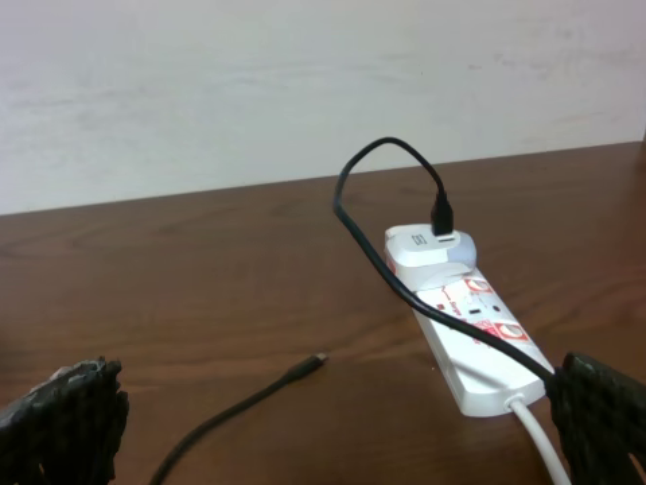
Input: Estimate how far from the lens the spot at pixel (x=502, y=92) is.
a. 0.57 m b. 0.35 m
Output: a
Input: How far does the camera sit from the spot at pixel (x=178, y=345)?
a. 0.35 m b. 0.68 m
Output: a
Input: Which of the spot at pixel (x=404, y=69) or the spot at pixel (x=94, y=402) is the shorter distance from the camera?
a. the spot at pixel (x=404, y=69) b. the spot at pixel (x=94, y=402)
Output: b
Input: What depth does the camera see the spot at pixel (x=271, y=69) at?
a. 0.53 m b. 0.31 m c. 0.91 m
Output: a
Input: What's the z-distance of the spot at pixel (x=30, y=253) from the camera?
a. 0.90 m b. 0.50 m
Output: b
